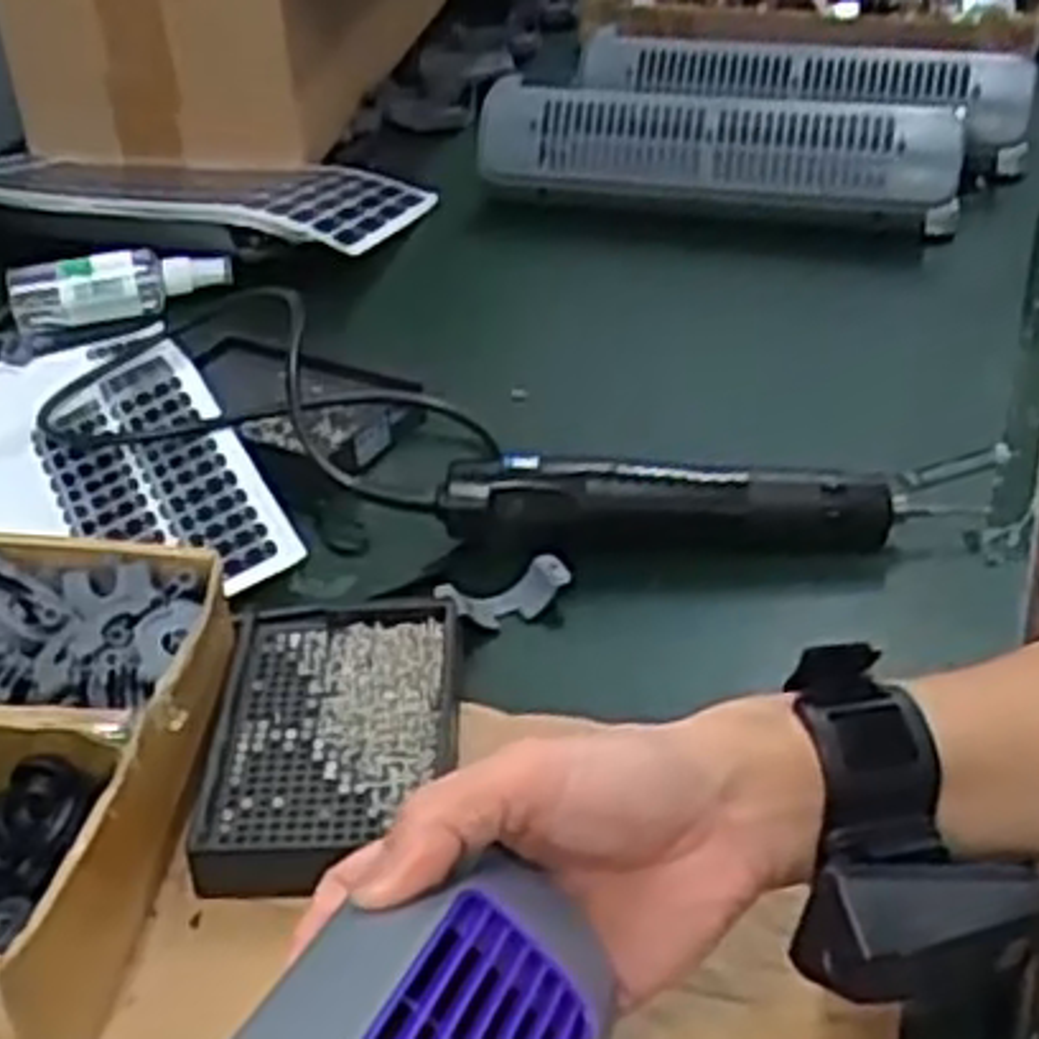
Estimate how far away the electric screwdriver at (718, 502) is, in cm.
65.2
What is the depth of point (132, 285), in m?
0.883
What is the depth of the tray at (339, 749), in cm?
56.5
